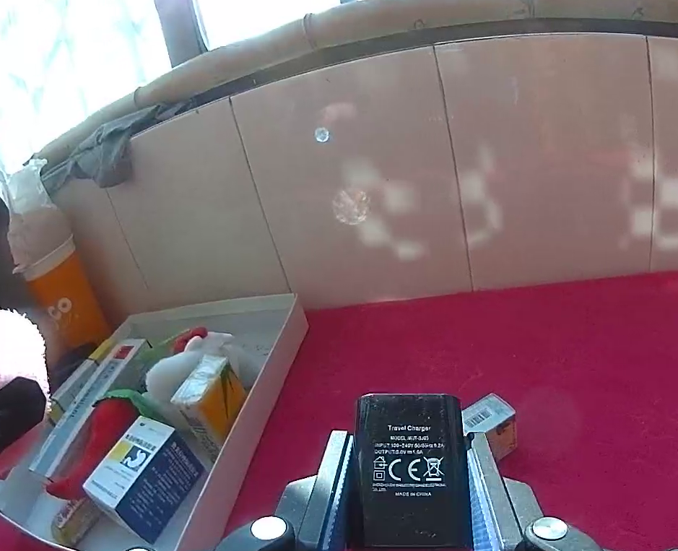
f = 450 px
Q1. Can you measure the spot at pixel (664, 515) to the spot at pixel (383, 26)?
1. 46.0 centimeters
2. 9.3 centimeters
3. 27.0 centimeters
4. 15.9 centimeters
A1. 1

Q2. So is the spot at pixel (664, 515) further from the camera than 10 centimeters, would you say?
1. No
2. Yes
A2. 2

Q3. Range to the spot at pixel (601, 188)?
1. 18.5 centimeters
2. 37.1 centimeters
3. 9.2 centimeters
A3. 2

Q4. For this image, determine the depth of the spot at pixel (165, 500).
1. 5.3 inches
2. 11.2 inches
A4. 2

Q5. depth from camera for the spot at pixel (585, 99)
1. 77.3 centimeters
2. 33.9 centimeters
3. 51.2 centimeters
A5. 2

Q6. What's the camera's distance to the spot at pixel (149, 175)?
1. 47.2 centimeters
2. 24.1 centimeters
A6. 1

